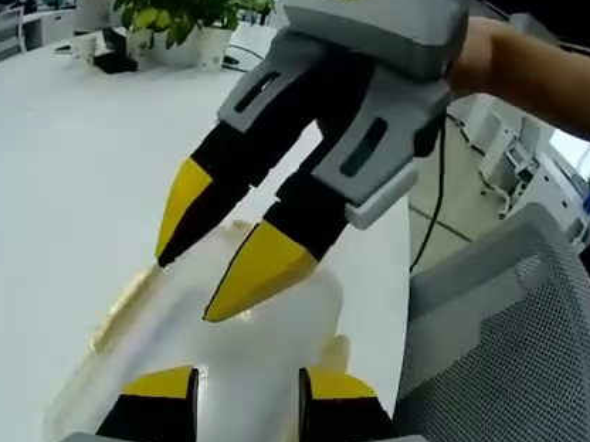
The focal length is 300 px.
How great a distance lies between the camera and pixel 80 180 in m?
0.268

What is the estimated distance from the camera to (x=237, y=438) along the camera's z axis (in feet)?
0.510

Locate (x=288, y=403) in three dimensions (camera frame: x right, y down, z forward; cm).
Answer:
(0.0, 12.8, 18.5)

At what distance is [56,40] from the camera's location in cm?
187.1

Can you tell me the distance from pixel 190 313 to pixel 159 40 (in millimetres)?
651

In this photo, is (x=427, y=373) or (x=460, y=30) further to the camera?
(x=427, y=373)

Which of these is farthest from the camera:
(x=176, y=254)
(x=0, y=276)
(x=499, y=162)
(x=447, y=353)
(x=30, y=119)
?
(x=499, y=162)

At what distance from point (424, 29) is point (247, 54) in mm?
908

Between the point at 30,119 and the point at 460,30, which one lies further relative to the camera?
the point at 30,119

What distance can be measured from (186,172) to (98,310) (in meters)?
0.145

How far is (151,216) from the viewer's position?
0.876ft

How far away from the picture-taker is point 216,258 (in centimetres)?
25.6

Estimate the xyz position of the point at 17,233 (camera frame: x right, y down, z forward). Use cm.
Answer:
(-26.0, 0.9, 19.4)

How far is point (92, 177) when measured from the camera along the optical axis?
27.7cm

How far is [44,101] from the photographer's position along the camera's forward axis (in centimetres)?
37.1

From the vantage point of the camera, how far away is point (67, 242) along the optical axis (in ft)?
0.694

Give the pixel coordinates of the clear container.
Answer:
(226, 376)

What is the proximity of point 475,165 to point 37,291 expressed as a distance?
427.6 centimetres
